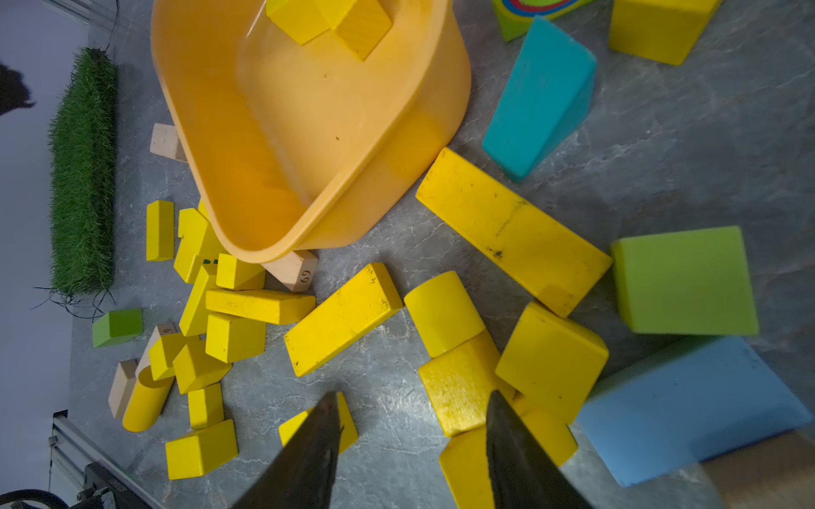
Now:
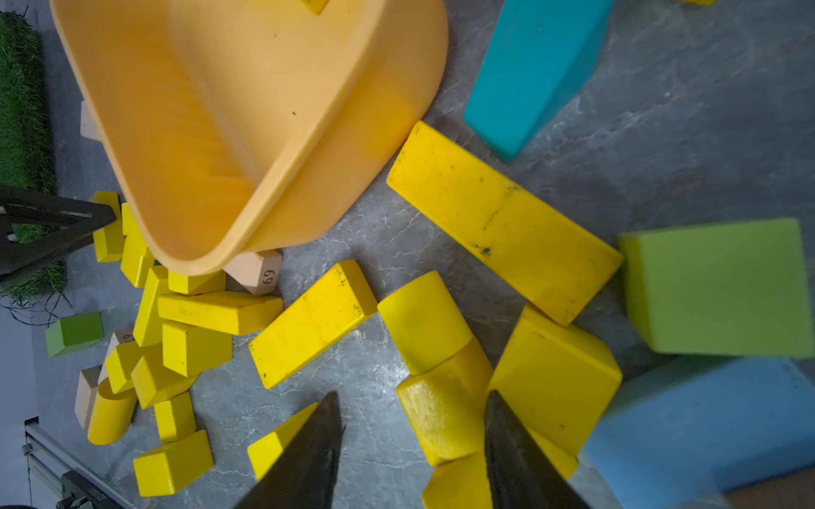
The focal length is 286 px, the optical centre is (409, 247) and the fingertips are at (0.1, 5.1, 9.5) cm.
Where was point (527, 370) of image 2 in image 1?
[530, 352]
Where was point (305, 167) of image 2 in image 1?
[356, 179]
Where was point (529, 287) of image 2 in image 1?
[533, 284]
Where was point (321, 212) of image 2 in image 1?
[360, 218]
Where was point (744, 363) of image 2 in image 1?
[711, 348]
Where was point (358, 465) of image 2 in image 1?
[376, 451]
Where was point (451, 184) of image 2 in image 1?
[470, 199]
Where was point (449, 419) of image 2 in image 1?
[463, 395]
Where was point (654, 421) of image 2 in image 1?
[640, 400]
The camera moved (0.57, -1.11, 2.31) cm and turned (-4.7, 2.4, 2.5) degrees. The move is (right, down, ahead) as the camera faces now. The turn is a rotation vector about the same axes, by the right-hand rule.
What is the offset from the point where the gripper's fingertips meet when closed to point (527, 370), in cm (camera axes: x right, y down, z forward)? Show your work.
Match in image 1: (530, 352)
Lens distortion: small
Without the rotation = (530, 352) rotated by (4.7, -2.4, -2.5) degrees = (517, 320)
Parallax in y = 320 − 370 = -50 px
Pixels from centre = 320 − 247 = 73 px
Depth = (focal length × move down − pixels from centre × move ahead) ÷ parallax = (286 × (-1.11) − 73 × 2.31) ÷ (-50) = (-317.46 − 168.63) ÷ (-50) = -486.09 ÷ (-50) = 9.7 cm
Right of the camera ≈ 4.0 cm
Down from the camera ≈ 3.9 cm
Offset = (right, down, depth) − fingertips = (4.0, 3.9, 9.7) − (0.1, 5.1, 9.5) = (3.9, -1.2, 0.2) cm
Between the fingers? maybe
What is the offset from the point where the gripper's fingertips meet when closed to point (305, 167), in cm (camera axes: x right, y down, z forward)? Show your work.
Match in image 1: (356, 179)
Lens distortion: small
Without the rotation = (356, 179) rotated by (4.7, -2.4, -2.5) degrees = (339, 156)
Parallax in x = 339 − 305 = 34 px
Pixels from centre = 339 − 409 = -70 px
Depth = (focal length × move right − pixels from centre × move ahead) ÷ parallax = (286 × 0.57 − (-70) × 2.31) ÷ 34 = (163.02 − (-161.7)) ÷ 34 = 324.72 ÷ 34 = 9.6 cm
Right of the camera ≈ -3.5 cm
Down from the camera ≈ -2.5 cm
Offset = (right, down, depth) − fingertips = (-3.5, -2.5, 9.6) − (0.1, 5.1, 9.5) = (-3.6, -7.6, 0.1) cm
Between the fingers? no
